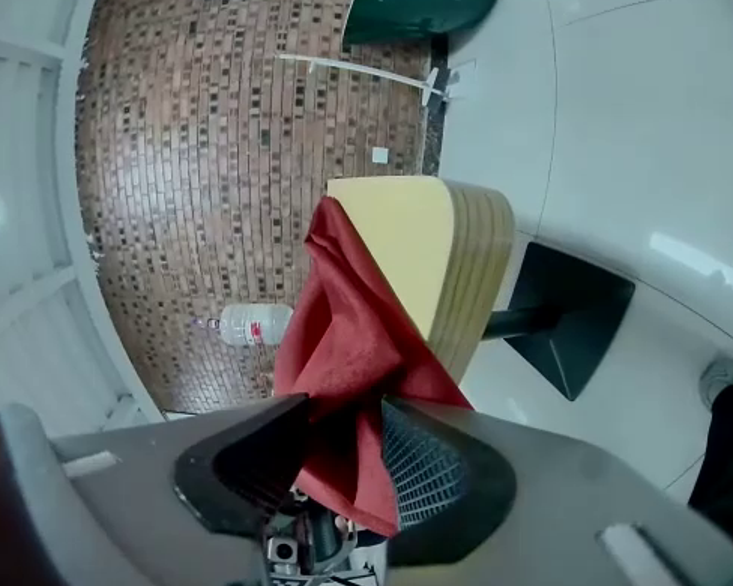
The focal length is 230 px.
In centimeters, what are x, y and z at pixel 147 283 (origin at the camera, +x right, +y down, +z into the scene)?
(-152.5, -6.2, 119.1)

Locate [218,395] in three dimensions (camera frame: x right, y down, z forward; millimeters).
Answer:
(-1358, 975, 1768)

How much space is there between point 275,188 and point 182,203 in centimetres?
59.1

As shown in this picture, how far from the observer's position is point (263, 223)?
4.062 feet

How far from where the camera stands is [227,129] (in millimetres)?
954

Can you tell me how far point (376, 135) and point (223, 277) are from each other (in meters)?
1.297

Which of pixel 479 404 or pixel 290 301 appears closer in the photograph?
pixel 479 404

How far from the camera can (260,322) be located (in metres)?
1.181

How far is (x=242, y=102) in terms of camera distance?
2.982ft

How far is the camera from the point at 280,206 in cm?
122.0

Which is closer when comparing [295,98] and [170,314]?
[295,98]

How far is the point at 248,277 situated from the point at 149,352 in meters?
1.234

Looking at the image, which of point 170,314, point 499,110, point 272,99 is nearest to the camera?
point 499,110

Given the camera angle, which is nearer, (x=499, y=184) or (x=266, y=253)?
(x=499, y=184)

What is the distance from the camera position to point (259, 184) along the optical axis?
1135 mm

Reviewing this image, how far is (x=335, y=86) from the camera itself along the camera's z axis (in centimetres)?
98.6

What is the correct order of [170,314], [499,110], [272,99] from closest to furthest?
[499,110] < [272,99] < [170,314]

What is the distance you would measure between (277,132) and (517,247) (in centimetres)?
130.7

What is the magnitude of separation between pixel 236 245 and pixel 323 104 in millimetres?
975

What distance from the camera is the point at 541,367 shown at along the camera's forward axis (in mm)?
676

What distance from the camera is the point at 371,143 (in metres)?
1.177

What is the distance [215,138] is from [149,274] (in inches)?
39.87

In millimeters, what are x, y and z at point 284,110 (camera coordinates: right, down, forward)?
(-427, -999, 989)
